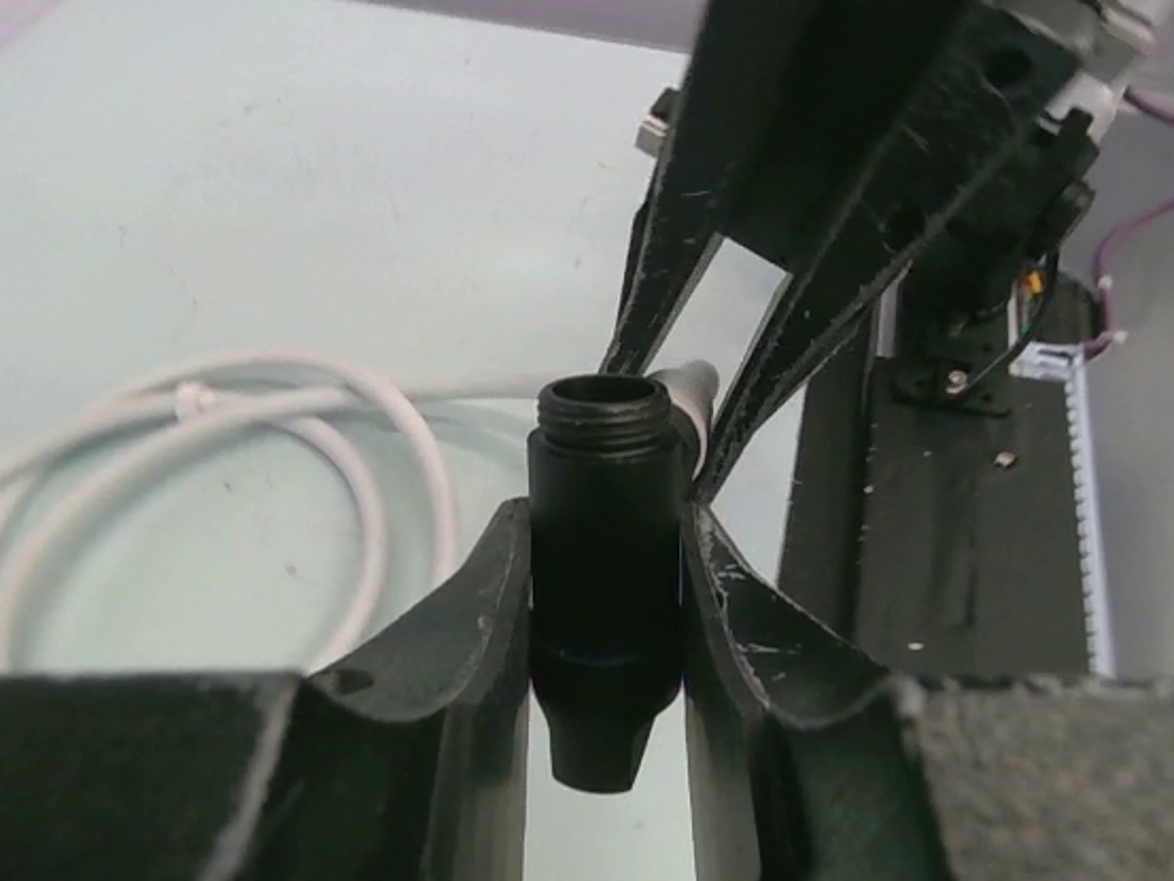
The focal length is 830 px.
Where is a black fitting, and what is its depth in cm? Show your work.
Pixel: (608, 474)
Endpoints: (607, 376), (607, 790)
Size in the image = 790 - 376 = 414 px
True size ~ 6.5 cm
Depth = focal length * true size / size in the image = 830 * 6.5 / 414 = 13.0 cm
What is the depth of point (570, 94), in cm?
68.2
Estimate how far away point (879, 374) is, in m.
0.515
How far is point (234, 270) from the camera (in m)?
0.554
